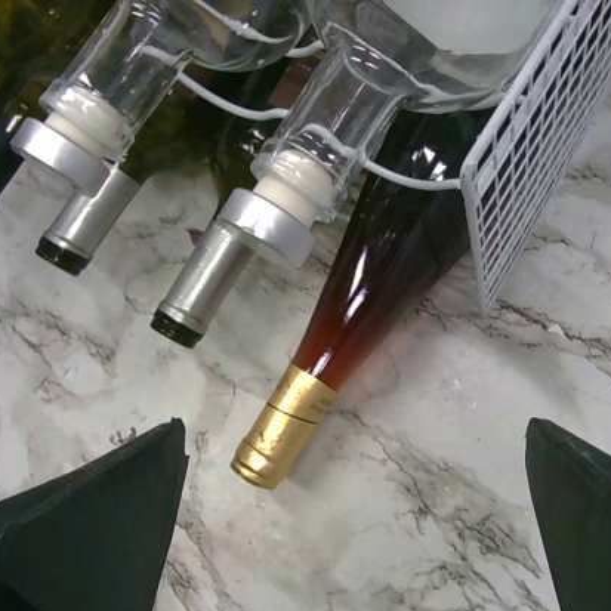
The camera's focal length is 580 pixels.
Operator: Poking the gold cap at (284,428) so it drifts away from the bottle at (406,235): left or right side, as the camera sees it?
A. right B. left
Robot: A
Operator: Working up from the photo's lower edge, would the gold cap at (284,428) be met later than the bottle at (406,235)?
A. yes B. no
Robot: B
Operator: Using pixel coordinates with the origin at the top-left corner, does the gold cap at (284,428) have a smaller x value than the bottle at (406,235)?
A. yes B. no
Robot: A
